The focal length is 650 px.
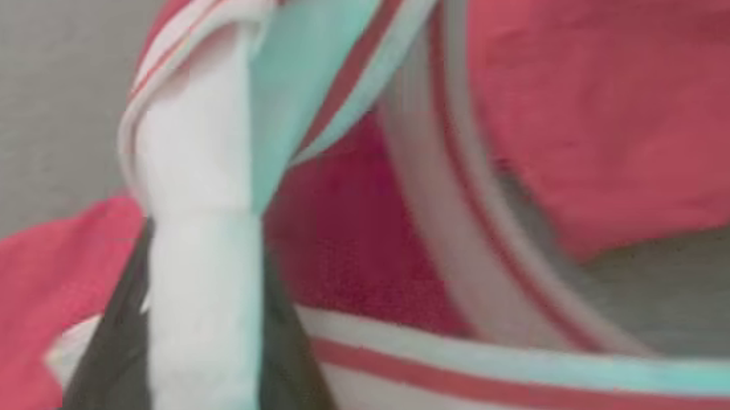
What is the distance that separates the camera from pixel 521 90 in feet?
0.751

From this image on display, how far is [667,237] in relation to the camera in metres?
0.248

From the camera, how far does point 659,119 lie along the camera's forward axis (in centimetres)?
23.7

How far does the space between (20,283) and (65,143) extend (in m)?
0.067

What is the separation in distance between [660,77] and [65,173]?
0.224 metres

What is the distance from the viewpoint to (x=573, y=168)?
0.228 metres

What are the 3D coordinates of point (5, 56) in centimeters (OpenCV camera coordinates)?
(-17.3, -7.3, 28.7)

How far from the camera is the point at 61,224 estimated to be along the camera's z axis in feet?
0.804

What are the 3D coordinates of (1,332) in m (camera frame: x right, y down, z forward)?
(-0.140, 0.051, 0.233)

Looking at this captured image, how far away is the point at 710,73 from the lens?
242 millimetres

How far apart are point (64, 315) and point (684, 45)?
9.24 inches

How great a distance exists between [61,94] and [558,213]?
0.209 m

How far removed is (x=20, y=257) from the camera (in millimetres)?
238

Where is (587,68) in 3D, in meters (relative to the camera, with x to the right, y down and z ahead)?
(0.069, -0.045, 0.233)

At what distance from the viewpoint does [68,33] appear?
0.951 feet

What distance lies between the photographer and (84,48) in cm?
28.6
